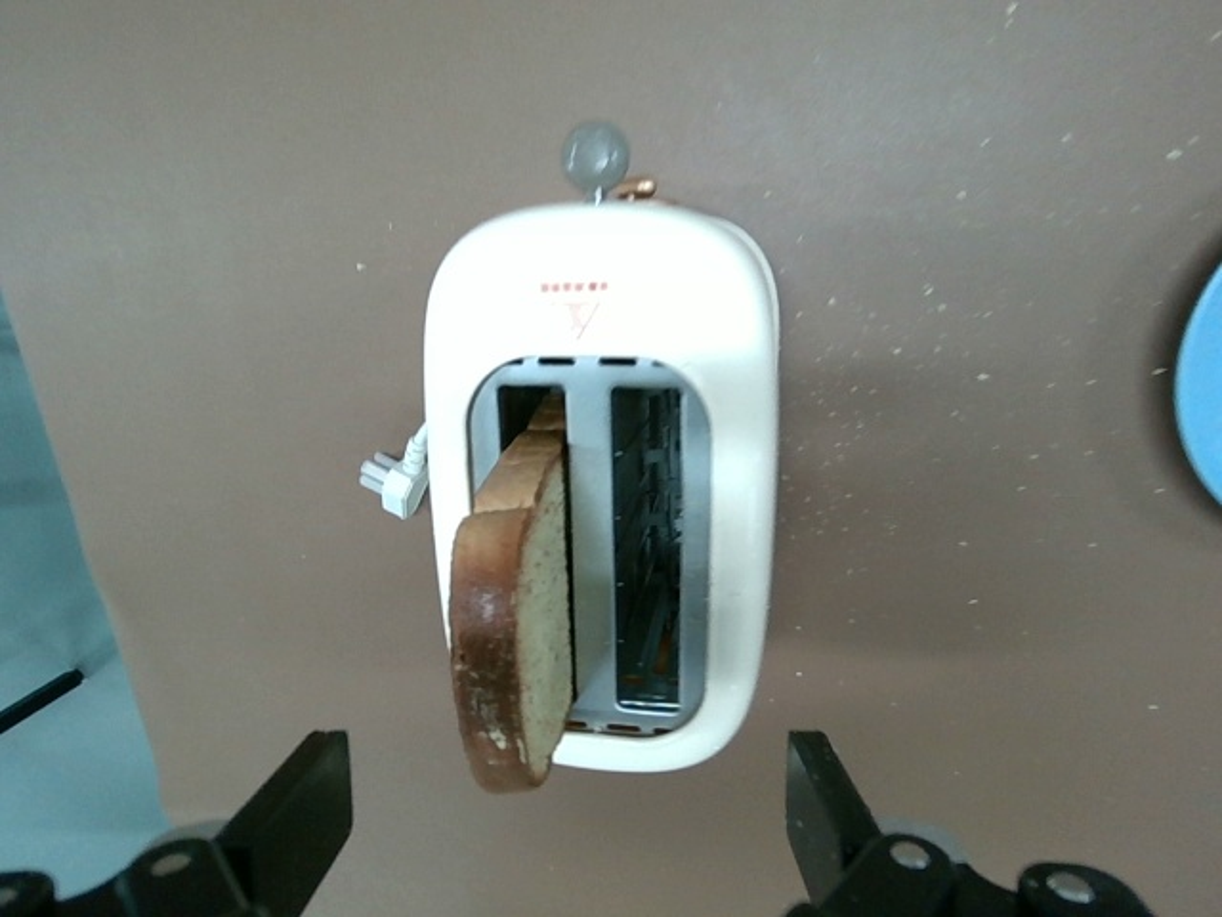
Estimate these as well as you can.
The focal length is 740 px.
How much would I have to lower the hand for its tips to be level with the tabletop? 27.2 centimeters.
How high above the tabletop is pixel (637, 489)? 13.6 centimeters.
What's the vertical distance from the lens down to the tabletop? 40.9 centimeters.
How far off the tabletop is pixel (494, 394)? 15.7 centimeters.
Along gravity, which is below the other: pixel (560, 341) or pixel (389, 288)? Pixel (389, 288).
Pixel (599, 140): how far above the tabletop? 14.1 centimeters.
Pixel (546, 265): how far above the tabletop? 16.2 centimeters.
